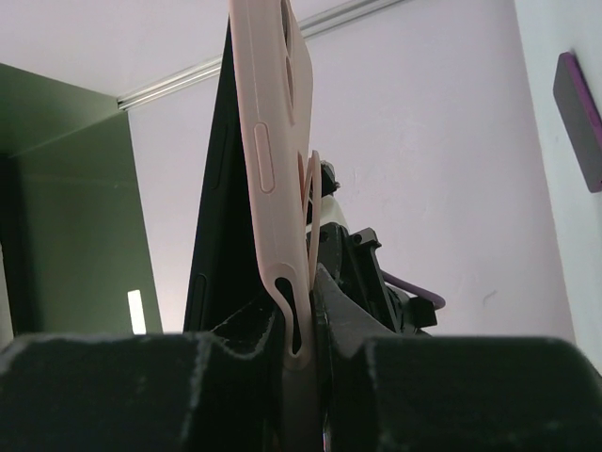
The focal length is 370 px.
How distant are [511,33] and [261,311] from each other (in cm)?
75.8

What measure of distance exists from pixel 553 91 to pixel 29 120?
1.72m

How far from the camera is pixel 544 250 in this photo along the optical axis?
0.64 m

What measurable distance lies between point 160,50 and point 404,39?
1.635 feet

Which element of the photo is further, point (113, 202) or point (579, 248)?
point (113, 202)

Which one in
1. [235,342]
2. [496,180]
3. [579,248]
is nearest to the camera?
[235,342]

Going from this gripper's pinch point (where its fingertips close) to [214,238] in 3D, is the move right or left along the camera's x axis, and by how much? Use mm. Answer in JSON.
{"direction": "left", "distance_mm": 31}

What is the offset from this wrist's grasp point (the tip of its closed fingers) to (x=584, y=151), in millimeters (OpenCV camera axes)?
(291, -91, 226)

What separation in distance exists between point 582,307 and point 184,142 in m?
0.86

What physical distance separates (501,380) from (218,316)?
0.375 feet

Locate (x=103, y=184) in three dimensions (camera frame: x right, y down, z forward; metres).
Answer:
(-0.870, -0.171, 1.601)

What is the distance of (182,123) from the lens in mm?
912

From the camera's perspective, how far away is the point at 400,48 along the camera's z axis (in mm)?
718

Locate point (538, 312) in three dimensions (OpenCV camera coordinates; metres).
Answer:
(0.418, 0.158, 0.648)

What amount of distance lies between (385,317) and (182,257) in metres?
0.80

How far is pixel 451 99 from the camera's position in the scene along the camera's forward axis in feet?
2.26

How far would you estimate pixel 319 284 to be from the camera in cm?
11.6

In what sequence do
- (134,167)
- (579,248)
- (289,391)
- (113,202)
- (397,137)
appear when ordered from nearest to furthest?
1. (289,391)
2. (579,248)
3. (397,137)
4. (134,167)
5. (113,202)

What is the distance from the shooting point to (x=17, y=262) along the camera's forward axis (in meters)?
1.79

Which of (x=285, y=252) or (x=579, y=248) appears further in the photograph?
(x=579, y=248)

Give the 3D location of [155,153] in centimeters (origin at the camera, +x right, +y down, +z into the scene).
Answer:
(-38.0, -17.9, 94.6)

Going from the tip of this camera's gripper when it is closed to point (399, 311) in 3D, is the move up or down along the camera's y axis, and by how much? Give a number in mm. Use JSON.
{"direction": "down", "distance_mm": 41}

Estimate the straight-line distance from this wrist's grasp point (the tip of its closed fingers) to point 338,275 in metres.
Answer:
0.06

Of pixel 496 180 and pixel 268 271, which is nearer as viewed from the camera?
pixel 268 271

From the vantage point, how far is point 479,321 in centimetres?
68.5

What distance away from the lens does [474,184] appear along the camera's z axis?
0.68 meters

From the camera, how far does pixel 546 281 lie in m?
0.64
